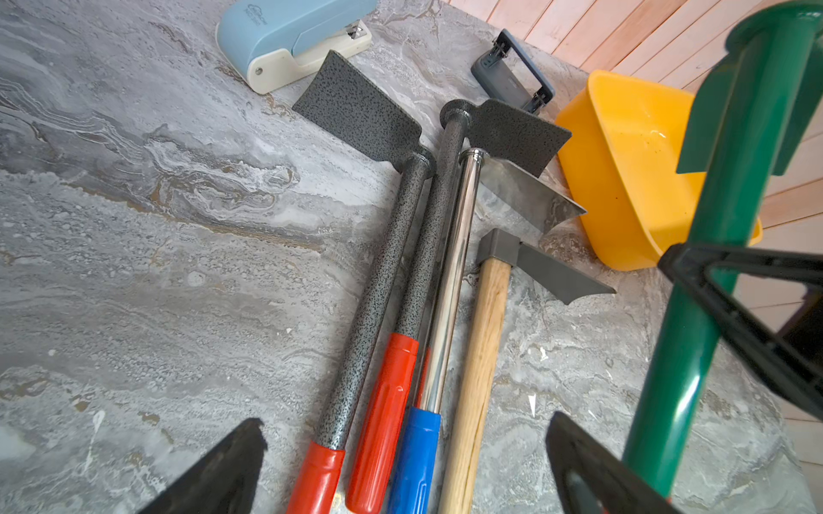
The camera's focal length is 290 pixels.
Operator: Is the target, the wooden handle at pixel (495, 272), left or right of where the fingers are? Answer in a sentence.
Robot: To bring the tool in line with the wooden handle at pixel (495, 272), nudge it right.
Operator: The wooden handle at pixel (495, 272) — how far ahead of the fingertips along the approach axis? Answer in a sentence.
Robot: The remaining forward travel before the fingers are even with the wooden handle at pixel (495, 272) is 173 mm.
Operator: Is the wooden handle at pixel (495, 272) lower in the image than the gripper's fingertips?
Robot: No.
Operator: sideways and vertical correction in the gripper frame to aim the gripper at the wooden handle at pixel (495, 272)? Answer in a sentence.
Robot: To line the gripper up with the wooden handle at pixel (495, 272) in its own frame, it should move 84 mm to the right and 40 mm down.
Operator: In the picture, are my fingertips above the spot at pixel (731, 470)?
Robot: Yes.
